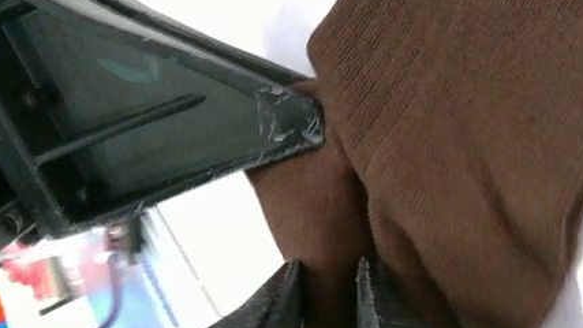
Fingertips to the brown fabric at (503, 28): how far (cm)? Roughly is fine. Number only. 8
